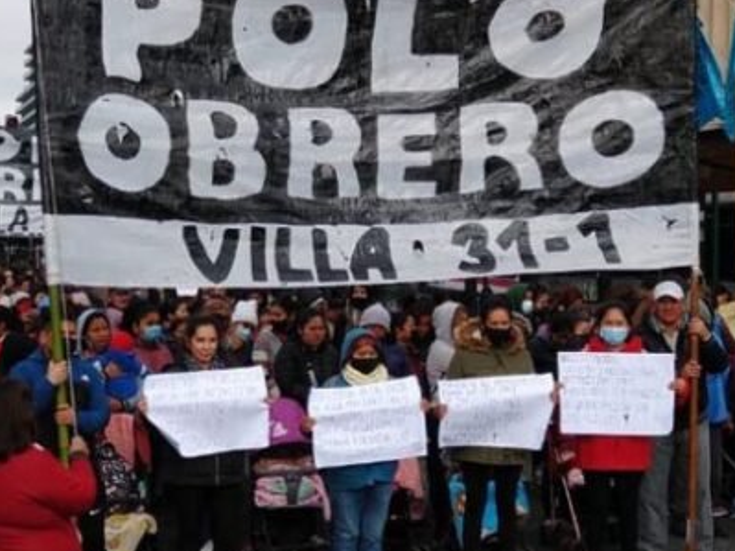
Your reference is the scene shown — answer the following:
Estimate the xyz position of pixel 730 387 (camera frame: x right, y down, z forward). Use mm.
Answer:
(2855, 880, 10398)

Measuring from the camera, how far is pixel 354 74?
7.79m

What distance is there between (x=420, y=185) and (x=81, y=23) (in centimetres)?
218

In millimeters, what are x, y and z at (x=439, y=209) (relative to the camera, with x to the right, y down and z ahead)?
(426, -396, 7786)

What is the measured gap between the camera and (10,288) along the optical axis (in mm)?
21486

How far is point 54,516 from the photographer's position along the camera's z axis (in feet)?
16.6

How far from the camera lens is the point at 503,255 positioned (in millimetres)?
7778

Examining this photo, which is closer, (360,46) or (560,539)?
(360,46)

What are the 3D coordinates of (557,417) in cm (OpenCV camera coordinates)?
(131, 98, 912)

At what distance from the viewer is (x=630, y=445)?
26.4 ft

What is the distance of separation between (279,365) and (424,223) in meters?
1.51

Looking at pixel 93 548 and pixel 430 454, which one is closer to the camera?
pixel 93 548

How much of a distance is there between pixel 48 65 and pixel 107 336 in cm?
227

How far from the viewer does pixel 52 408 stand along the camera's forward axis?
7.28m

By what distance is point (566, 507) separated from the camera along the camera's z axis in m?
9.59

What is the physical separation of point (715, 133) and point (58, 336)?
11.8 m

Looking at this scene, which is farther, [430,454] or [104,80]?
[430,454]

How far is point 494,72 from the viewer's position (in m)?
8.04

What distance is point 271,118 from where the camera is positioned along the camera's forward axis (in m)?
7.52

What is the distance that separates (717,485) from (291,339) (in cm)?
387

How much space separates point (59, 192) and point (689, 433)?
175 inches
